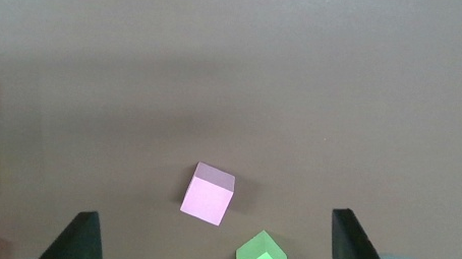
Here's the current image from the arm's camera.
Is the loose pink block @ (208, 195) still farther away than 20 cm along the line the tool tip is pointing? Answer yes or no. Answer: yes
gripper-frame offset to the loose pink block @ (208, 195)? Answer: left 3.8 cm, down 17.1 cm, forward 40.1 cm
